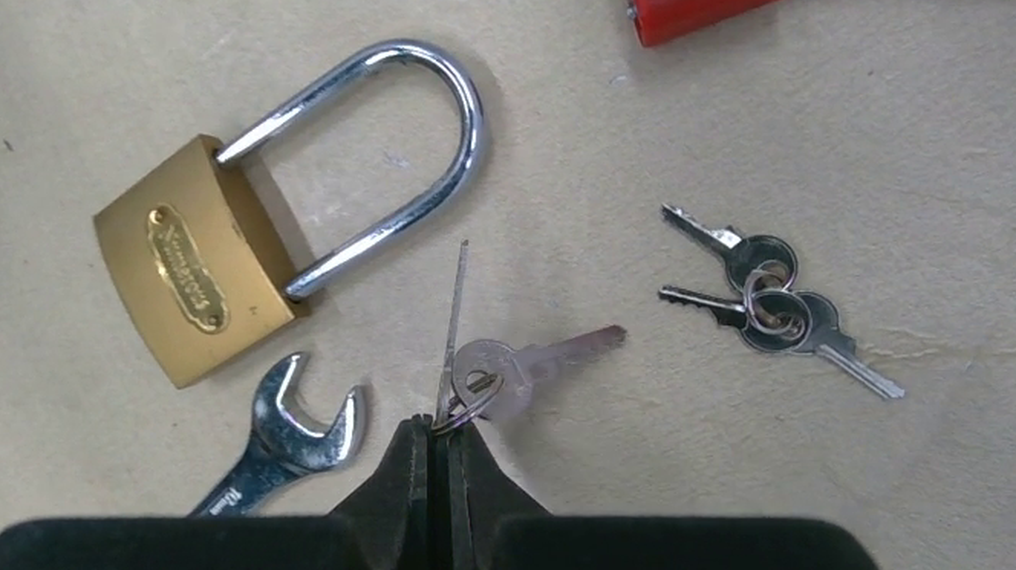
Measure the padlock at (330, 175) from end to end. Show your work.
True size ≈ 11.2 cm
Opposite edges: (124, 304), (474, 87)
Size in the image = sqrt((474 - 124)^2 + (304 - 87)^2) = 412 px
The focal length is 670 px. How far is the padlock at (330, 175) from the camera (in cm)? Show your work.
Distance = focal length * true size / size in the image = 670 * 11.2 / 412 = 18.2 cm
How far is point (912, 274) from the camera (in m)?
0.140
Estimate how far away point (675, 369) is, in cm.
15.7
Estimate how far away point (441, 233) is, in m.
0.172
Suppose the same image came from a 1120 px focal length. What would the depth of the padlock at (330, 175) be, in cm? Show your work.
Distance = focal length * true size / size in the image = 1120 * 11.2 / 412 = 30.4 cm
